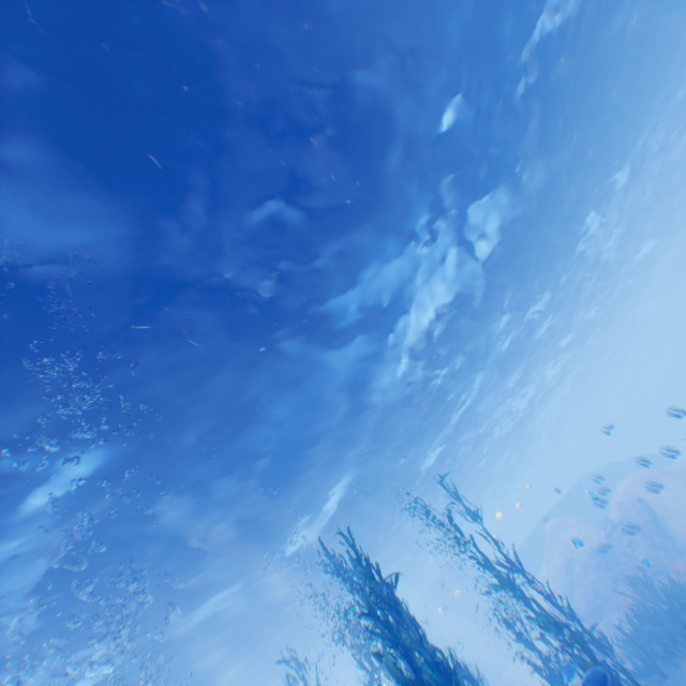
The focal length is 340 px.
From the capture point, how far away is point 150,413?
9.43 meters

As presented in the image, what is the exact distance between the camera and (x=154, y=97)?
6273 mm

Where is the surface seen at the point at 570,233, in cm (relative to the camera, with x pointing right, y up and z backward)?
(1320, 637, -1988)

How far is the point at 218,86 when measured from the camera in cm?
675

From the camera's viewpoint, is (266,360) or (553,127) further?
(553,127)

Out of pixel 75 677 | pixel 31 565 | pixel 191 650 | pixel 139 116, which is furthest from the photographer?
pixel 191 650

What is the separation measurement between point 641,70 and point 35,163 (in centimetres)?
2329

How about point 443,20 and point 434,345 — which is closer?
point 443,20

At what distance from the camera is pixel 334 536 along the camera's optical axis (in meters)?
21.4

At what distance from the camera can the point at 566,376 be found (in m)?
37.7

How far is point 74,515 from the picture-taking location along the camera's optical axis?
9.59 m

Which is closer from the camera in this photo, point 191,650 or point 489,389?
point 191,650

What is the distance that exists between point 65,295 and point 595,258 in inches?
1176

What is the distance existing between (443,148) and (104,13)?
897 centimetres

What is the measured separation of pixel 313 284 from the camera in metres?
10.6

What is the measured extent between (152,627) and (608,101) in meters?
30.4

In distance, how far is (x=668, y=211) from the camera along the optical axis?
29516mm

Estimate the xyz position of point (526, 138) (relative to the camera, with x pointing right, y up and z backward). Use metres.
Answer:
(7.09, 7.88, -13.23)

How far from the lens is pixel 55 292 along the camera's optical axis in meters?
6.83

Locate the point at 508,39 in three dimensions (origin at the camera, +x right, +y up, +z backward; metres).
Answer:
(5.01, 9.18, -10.37)

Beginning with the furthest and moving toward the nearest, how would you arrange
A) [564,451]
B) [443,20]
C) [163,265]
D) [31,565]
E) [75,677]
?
[564,451]
[75,677]
[31,565]
[443,20]
[163,265]

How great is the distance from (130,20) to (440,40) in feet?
24.5

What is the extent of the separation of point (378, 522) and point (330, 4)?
2697cm
